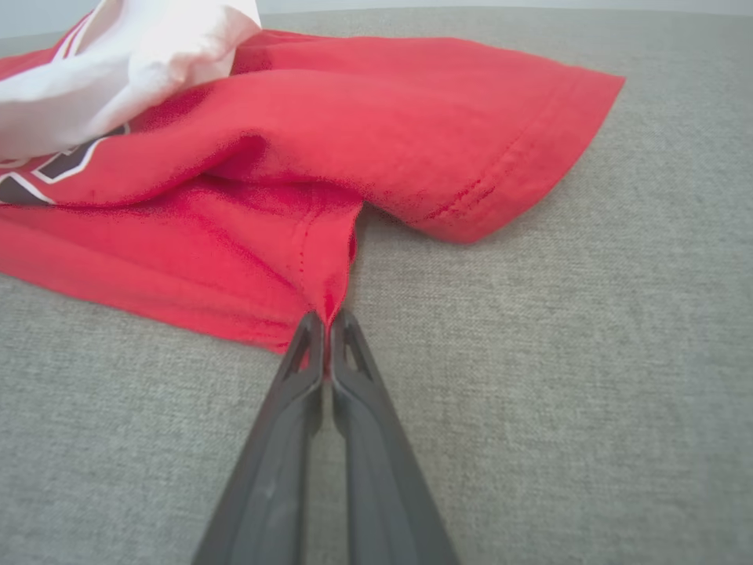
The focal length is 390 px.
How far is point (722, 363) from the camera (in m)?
0.095
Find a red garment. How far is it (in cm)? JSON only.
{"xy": [437, 128], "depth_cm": 10.9}
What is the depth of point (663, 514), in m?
0.077
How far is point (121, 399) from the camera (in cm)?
10.5
